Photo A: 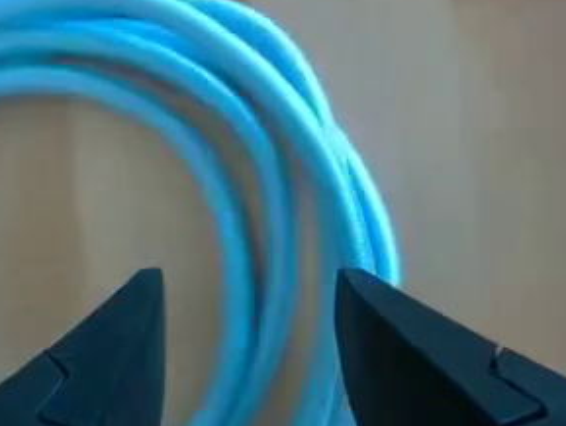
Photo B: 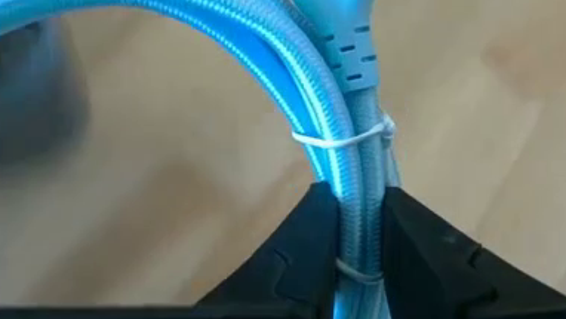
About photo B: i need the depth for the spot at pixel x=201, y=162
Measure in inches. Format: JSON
{"estimate_in": 8.2}

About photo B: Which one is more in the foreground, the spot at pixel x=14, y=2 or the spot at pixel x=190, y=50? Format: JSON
{"estimate": "spot at pixel x=14, y=2"}

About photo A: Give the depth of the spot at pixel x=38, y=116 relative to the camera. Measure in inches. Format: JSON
{"estimate_in": 5.9}

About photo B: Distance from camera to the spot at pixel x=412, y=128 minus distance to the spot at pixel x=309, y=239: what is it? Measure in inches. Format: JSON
{"estimate_in": 5.8}

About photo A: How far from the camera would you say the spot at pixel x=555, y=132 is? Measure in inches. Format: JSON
{"estimate_in": 5.1}

